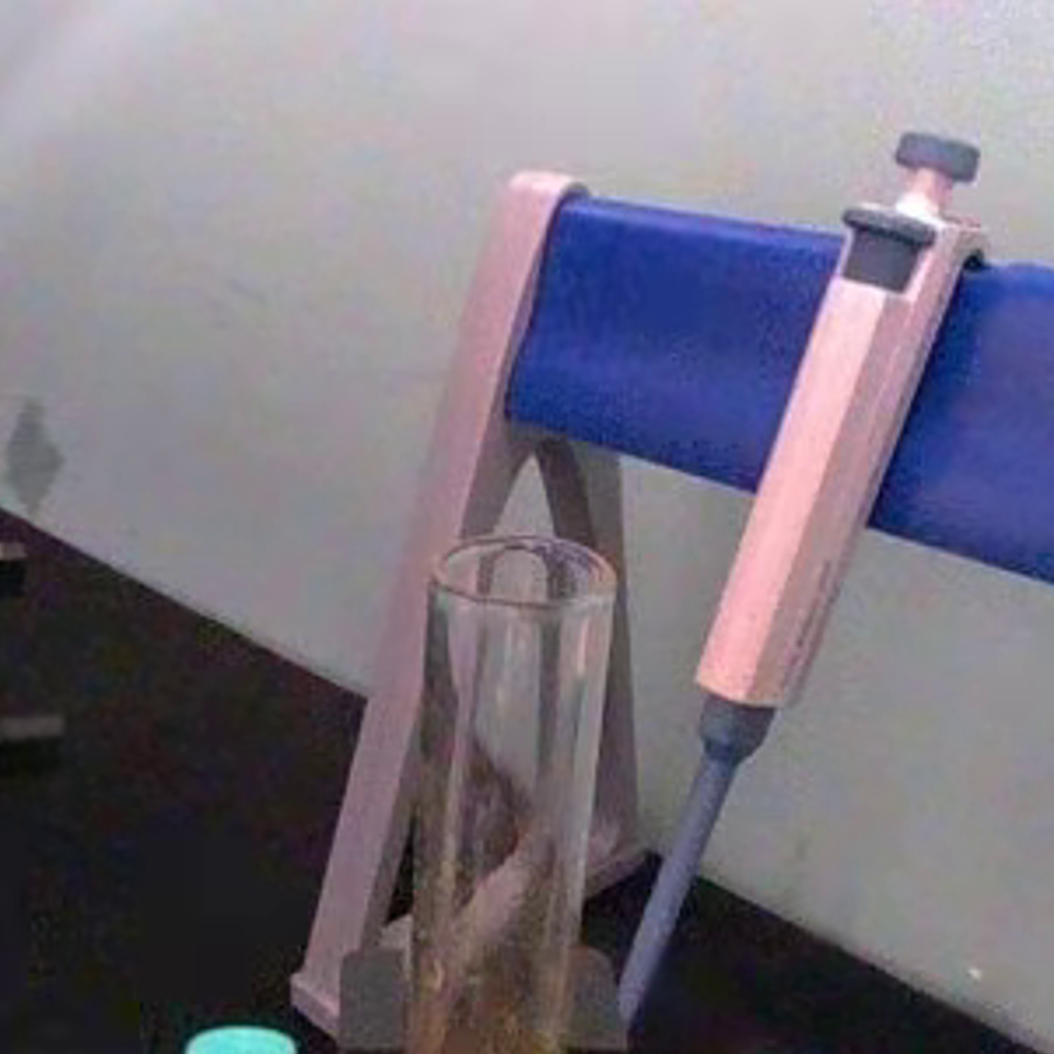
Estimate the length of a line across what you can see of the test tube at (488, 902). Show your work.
True size ≈ 1.6 cm
Edge pixels: (414, 896), (578, 911)
Size in pixels = sqrt((578 - 414)^2 + (911 - 896)^2) = 165 px
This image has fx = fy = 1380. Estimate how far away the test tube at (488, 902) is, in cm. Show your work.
Depth = focal length * true size / size in pixels = 1380 * 1.6 / 165 = 13.4 cm
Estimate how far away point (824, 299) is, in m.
0.313
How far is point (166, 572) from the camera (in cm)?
79.2
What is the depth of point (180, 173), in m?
0.703
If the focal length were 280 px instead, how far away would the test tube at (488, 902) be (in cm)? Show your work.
Depth = focal length * true size / size in pixels = 280 * 1.6 / 165 = 2.7 cm
